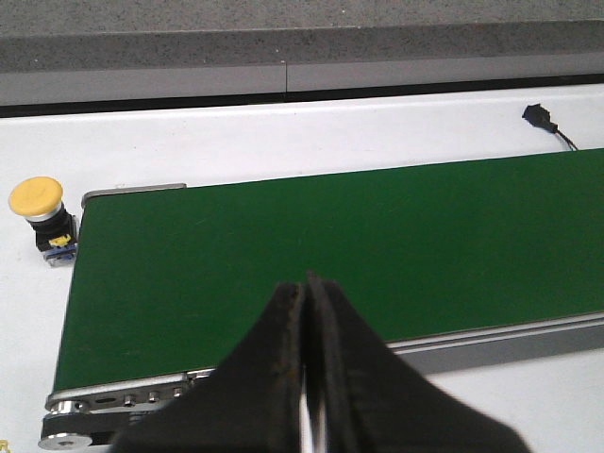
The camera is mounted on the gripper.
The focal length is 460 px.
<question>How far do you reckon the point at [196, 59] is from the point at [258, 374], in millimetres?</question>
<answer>475</answer>
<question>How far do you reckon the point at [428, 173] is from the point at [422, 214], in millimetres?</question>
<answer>47</answer>
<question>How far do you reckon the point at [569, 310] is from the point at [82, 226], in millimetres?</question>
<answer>349</answer>
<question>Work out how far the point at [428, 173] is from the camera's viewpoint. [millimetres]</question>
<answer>394</answer>
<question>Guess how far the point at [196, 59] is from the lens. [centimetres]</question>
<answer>49.9</answer>
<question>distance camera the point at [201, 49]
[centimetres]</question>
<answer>48.9</answer>
